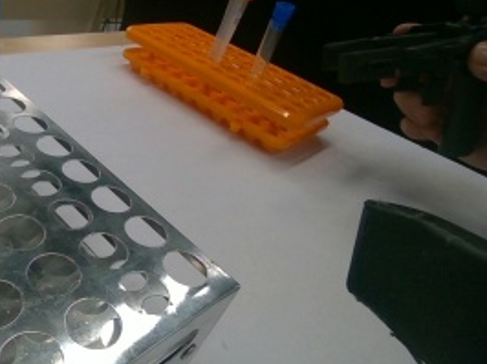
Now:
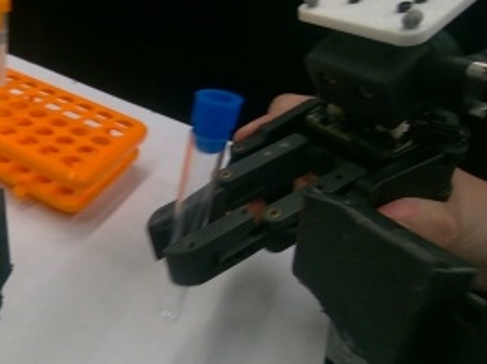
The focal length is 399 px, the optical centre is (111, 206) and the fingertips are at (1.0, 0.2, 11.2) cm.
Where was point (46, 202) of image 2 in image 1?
[256, 138]
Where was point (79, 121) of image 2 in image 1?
[286, 86]
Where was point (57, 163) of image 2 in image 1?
[275, 106]
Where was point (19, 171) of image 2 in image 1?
[239, 110]
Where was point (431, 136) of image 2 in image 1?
out of view
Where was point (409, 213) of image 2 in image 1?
out of view
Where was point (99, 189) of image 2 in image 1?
[298, 138]
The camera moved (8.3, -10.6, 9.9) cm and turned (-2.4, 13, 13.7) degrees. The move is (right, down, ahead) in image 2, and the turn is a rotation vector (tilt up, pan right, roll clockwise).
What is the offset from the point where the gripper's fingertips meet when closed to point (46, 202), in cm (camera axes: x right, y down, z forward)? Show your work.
Match in image 1: (256, 138)
Lens distortion: small
Corrected for the turn = (256, 138) rotated by (2.4, -13, -13.7) degrees = (140, 104)
Shift in y = 104 - 202 = -98 px
Pixels from centre = 104 - 206 = -102 px
Depth = (focal length * move down - pixels from centre * move ahead) / shift = (399 * (-10.6) - (-102) * 9.9) / (-98) = (-4229.4 - (-1009.8)) / (-98) = -3219.6 / (-98) = 32.9 cm
Right of the camera = (x - centre x) * depth / focal length = (46 - 111) * 32.9 / 399 = -5.4 cm
Down from the camera = (y - centre y) * depth / focal length = (202 - 206) * 32.9 / 399 = -0.3 cm
From the fingertips = (right, down, depth) - fingertips = (-5.4, -0.3, 32.9) - (1.0, 0.2, 11.2) = (-6.4, -0.5, 21.7) cm
Would the fingertips close on that exact spot? no
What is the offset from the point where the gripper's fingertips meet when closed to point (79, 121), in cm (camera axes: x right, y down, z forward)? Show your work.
Match in image 1: (286, 86)
Lens distortion: small
Corrected for the turn = (286, 86) rotated by (2.4, -13, -13.7) degrees = (156, 50)
Shift in x = 156 - 79 = 77 px
Pixels from centre = 156 - 111 = 45 px
Depth = (focal length * move right - pixels from centre * move ahead) / shift = (399 * 8.3 - 45 * 9.9) / 77 = (3311.7 - 445.5) / 77 = 2866.2 / 77 = 37.2 cm
Right of the camera = (x - centre x) * depth / focal length = (79 - 111) * 37.2 / 399 = -3.0 cm
Down from the camera = (y - centre y) * depth / focal length = (121 - 206) * 37.2 / 399 = -7.9 cm
From the fingertips = (right, down, depth) - fingertips = (-3.0, -7.9, 37.2) - (1.0, 0.2, 11.2) = (-4.0, -8.1, 26.0) cm
Would the fingertips close on that exact spot? no
